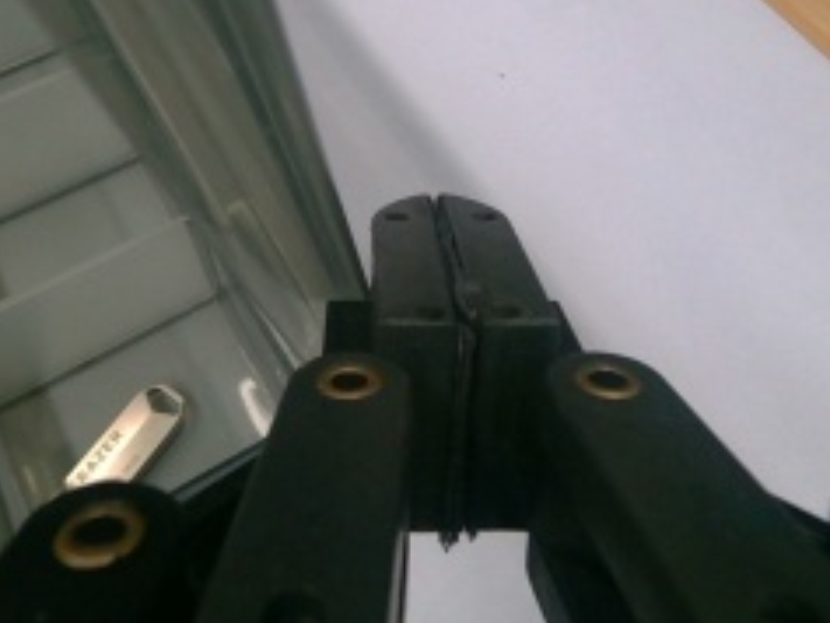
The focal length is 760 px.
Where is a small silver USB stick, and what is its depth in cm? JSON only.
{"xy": [124, 432], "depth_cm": 16.8}
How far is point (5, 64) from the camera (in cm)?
22.1
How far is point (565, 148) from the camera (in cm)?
21.9
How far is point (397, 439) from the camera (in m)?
0.064
